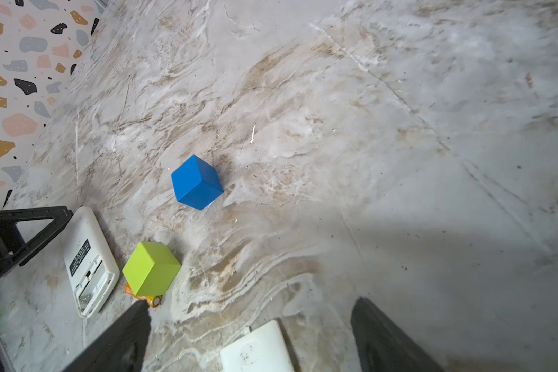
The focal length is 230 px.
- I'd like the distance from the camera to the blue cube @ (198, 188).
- 19.4 cm
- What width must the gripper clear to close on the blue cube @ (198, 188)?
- 4.2 cm
